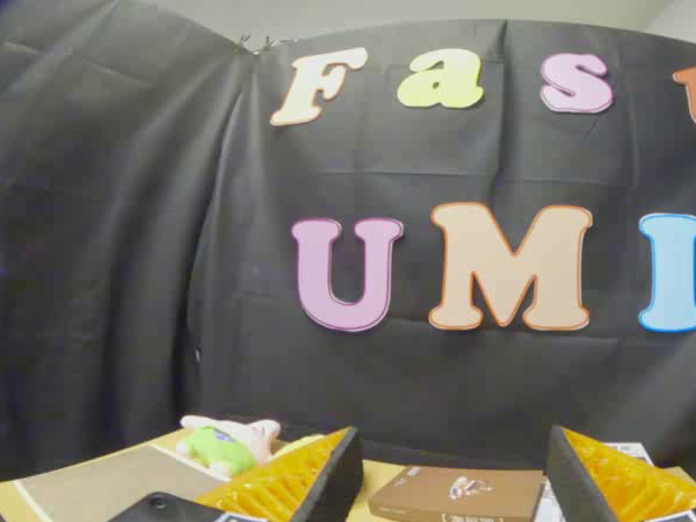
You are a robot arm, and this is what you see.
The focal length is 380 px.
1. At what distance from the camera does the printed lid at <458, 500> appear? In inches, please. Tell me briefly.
The range from the camera to the printed lid at <458, 500> is 17.6 inches.
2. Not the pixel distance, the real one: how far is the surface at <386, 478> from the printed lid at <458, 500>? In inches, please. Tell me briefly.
The Euclidean distance from the surface at <386, 478> to the printed lid at <458, 500> measures 8.4 inches.
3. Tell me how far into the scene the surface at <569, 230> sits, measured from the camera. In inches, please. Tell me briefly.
The surface at <569, 230> appears at a camera distance of 29.3 inches.
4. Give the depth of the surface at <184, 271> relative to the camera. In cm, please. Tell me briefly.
The surface at <184, 271> appears at a camera distance of 109.4 centimeters.
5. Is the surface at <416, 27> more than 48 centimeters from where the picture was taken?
Yes.
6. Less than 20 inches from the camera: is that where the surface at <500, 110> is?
No.
